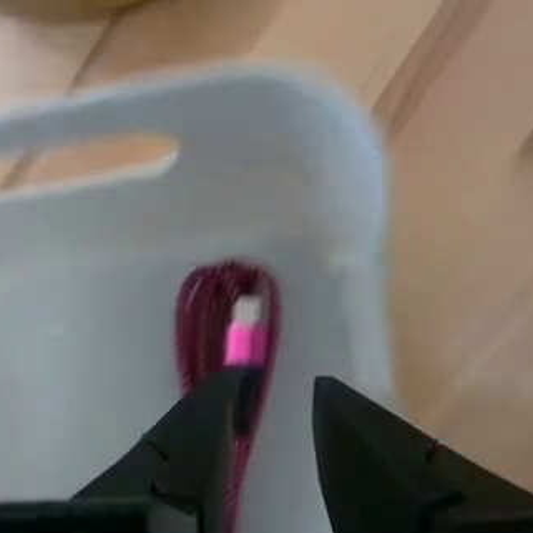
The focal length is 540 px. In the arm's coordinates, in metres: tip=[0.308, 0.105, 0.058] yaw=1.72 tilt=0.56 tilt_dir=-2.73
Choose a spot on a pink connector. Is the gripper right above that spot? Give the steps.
Pink connector: at (246, 332)
Going straight down, the gripper lands at: (290, 400)
Error right in the picture ≈ -0.011 m
Error up in the picture ≈ 0.019 m
Picture right, in the arm's axes = (cos(yaw), sin(yaw)) = (cos(1.72), sin(1.72)) = (-0.149, 0.989)
Picture up, in the arm's axes = (-sin(yaw), cos(yaw)) = (-0.989, -0.149)
Move = error right × picture right + error up × picture up = -0.011 × (-0.149, 0.989) + 0.019 × (-0.989, -0.149) = (-0.017, -0.014) m
Goal = tip + move = (0.308, 0.105) + (-0.017, -0.014) = (0.291, 0.091) m
Length of the move = √((-0.017)² + (-0.014)²) = 0.022 m
Lined up (within 0.02 m)? 0.022 ≥ 0.02, so no
